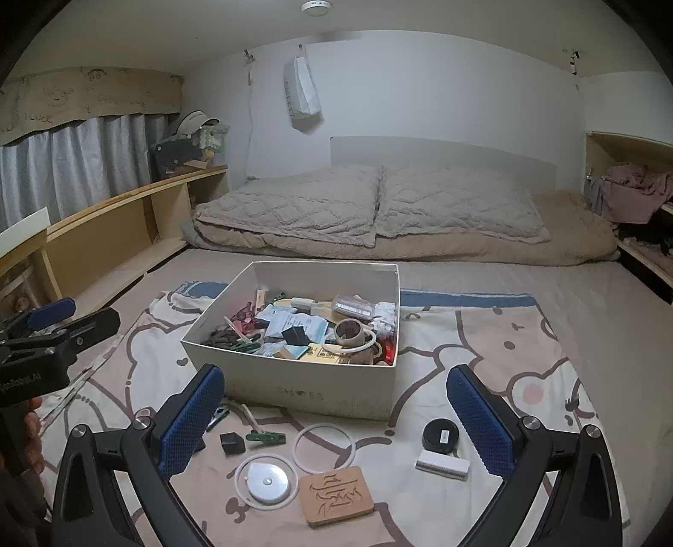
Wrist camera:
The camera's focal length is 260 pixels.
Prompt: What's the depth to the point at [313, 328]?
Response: 40.4cm

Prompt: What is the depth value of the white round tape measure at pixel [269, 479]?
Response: 22.4cm

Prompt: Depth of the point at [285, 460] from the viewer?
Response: 26.0cm

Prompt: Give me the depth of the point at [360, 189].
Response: 93.8cm

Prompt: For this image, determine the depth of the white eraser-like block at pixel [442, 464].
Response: 22.4cm

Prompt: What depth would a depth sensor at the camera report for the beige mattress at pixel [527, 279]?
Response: 65.4cm

